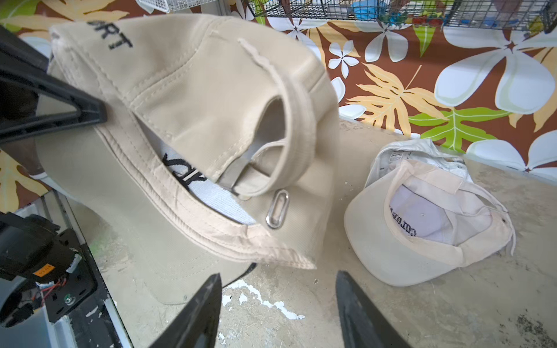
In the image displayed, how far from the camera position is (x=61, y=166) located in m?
0.157

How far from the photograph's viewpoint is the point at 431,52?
17.58 inches

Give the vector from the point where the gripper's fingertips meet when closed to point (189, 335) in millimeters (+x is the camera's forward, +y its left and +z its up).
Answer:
(-33, 29, 3)

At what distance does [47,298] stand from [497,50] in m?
0.971

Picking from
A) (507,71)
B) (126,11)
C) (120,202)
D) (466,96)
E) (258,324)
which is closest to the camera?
(120,202)

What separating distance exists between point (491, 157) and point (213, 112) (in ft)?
2.246

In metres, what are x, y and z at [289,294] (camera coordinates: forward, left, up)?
(0.333, -0.021, -0.192)

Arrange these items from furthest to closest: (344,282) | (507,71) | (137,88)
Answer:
(507,71) → (137,88) → (344,282)

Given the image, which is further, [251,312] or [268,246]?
[251,312]

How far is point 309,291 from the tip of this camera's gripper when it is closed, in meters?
0.279

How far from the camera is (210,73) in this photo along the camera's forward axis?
5.17 inches

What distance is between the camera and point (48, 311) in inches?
13.84

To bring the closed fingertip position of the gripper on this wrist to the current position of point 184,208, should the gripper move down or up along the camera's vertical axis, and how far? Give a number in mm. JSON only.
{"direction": "up", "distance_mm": 22}

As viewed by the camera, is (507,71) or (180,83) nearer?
(180,83)

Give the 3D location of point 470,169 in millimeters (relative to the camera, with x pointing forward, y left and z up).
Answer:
(459, -455, 10)

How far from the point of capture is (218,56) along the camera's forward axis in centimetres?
13.1

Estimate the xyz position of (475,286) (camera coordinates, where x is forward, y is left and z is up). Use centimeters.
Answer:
(31.1, -31.6, -16.9)

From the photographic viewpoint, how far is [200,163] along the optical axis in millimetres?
116

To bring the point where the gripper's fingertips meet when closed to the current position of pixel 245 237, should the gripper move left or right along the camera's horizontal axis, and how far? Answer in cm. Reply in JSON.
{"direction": "left", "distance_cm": 2.5}

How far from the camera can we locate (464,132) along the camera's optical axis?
0.495 meters

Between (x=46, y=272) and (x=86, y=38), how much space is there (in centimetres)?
47.4

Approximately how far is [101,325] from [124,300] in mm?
41

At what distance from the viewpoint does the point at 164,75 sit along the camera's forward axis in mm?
125

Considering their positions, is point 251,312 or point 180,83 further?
point 251,312

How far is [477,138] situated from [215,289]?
0.672 metres

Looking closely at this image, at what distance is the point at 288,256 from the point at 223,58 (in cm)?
13.2

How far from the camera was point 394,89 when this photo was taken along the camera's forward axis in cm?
54.1
